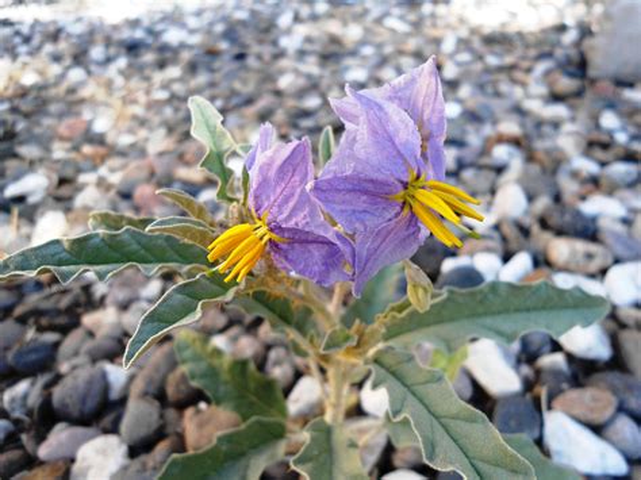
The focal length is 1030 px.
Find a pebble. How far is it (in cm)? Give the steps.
Location: (580, 446)
Edges: (544, 425), (625, 473)
Span in pixels = √((625 − 544)² + (473 − 425)²) = 94 px
True span ≈ 1.7 cm
Distance = focal length × true span ÷ span in pixels = 1030 × 1.7 ÷ 94 = 18.6 cm
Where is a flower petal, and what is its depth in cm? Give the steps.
Location: (386, 138)
Edges: (350, 89), (406, 180)
Span in pixels = √((406 − 350)² + (180 − 89)²) = 107 px
True span ≈ 1.3 cm
Distance = focal length × true span ÷ span in pixels = 1030 × 1.3 ÷ 107 = 12.5 cm
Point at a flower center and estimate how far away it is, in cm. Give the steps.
Location: (438, 204)
Edges: (406, 187), (476, 234)
Span in pixels = √((476 − 406)² + (234 − 187)²) = 84 px
True span ≈ 1.1 cm
Distance = focal length × true span ÷ span in pixels = 1030 × 1.1 ÷ 84 = 13.5 cm
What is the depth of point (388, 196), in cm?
13.1
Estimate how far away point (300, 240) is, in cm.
13.2
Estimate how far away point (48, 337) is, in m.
0.214
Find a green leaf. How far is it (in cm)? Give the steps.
Location: (495, 314)
Edges: (387, 327), (606, 300)
Span in pixels = √((606 − 387)² + (327 − 300)²) = 221 px
True span ≈ 3.7 cm
Distance = focal length × true span ÷ span in pixels = 1030 × 3.7 ÷ 221 = 17.2 cm
